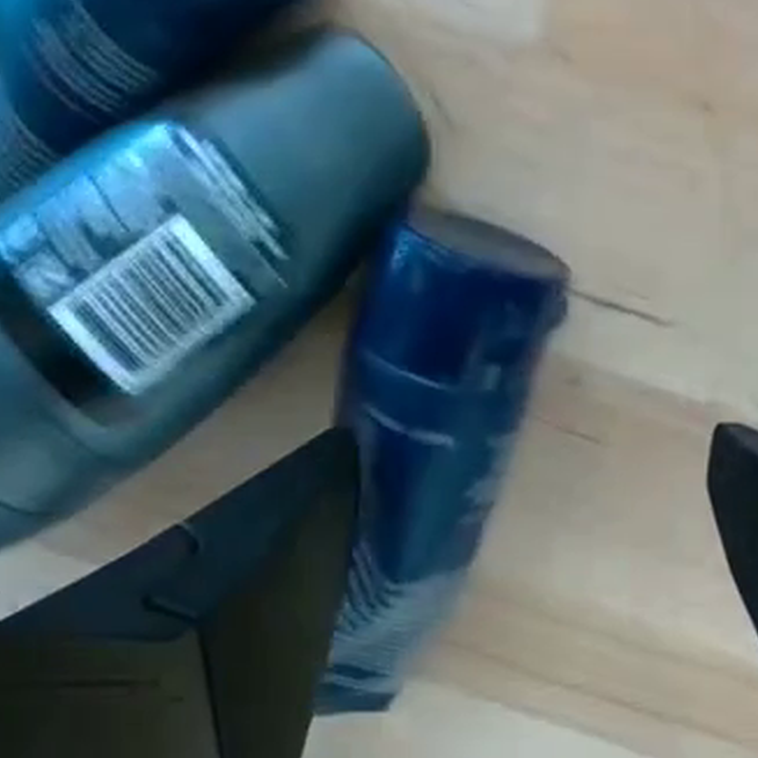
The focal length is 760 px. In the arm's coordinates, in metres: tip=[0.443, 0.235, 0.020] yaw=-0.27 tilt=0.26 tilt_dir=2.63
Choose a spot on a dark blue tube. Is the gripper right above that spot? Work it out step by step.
Dark blue tube: pixel (434, 436)
Going straight down, the gripper lands at: (573, 408)
Offset right in the image ≈ -0.016 m
Offset up in the image ≈ 0.005 m, after correcting for the viewing angle (in raw pixels, the point is below the landing spot)
Image right, in the arm's axes = (cos(yaw), sin(yaw)) = (cos(-0.27), sin(-0.27)) = (0.964, -0.267)
Image up, in the arm's axes = (-sin(yaw), cos(yaw)) = (0.267, 0.964)
Move = offset right · image right + offset up · image up = -0.016 · (0.964, -0.267) + 0.005 · (0.267, 0.964) = (-0.014, 0.009) m
Goal = tip + move = (0.443, 0.235) + (-0.014, 0.009) = (0.429, 0.244) m
Length of the move = √((-0.014)² + 0.009²) = 0.017 m
Lined up (within 0.02 m)? 0.017 < 0.02, so yes
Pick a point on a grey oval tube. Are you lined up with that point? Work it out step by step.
Grey oval tube: pixel (89, 323)
Going straight down, the gripper lands at: (573, 408)
Offset right in the image ≈ -0.064 m
Offset up in the image ≈ 0.020 m
Image right, in the arm's axes = (cos(yaw), sin(yaw)) = (cos(-0.27), sin(-0.27)) = (0.964, -0.267)
Image up, in the arm's axes = (-sin(yaw), cos(yaw)) = (0.267, 0.964)
Move = offset right · image right + offset up · image up = -0.064 · (0.964, -0.267) + 0.020 · (0.267, 0.964) = (-0.056, 0.036) m
Goal = tip + move = (0.443, 0.235) + (-0.056, 0.036) = (0.387, 0.271) m
Length of the move = √((-0.056)² + 0.036²) = 0.067 m
Lined up (within 0.02 m)? 0.067 ≥ 0.02, so no
